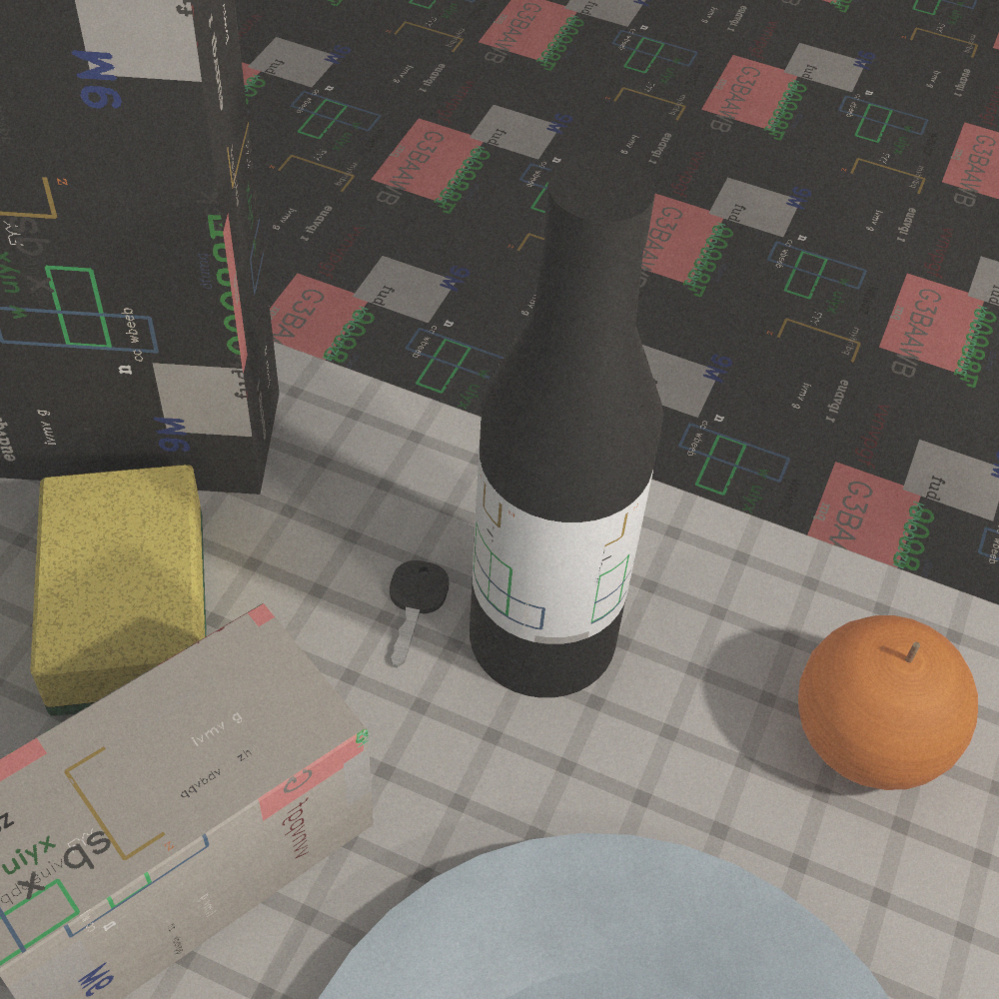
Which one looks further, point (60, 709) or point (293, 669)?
point (60, 709)

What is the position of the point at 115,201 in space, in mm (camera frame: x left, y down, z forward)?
(132, -102, 484)

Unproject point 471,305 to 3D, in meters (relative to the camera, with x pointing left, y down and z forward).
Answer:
(0.031, -0.213, 1.546)

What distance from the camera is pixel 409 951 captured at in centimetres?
47.9

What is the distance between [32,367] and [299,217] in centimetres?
110.3

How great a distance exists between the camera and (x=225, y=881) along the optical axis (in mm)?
468

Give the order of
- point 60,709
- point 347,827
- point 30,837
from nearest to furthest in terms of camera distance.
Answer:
point 30,837, point 347,827, point 60,709

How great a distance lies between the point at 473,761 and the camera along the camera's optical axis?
0.538 m

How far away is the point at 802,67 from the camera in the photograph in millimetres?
1844

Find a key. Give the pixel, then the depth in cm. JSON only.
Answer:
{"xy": [416, 598], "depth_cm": 57.8}

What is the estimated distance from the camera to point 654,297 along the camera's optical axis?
5.140 ft

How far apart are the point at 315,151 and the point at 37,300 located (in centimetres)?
122.1

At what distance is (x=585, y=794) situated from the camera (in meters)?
0.531

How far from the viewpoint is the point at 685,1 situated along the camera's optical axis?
1.925 m

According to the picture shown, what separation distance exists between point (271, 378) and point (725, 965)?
30.9 cm

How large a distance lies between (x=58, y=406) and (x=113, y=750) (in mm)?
175

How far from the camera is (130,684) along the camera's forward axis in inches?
18.42

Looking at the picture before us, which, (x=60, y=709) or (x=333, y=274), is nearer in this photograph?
(x=60, y=709)
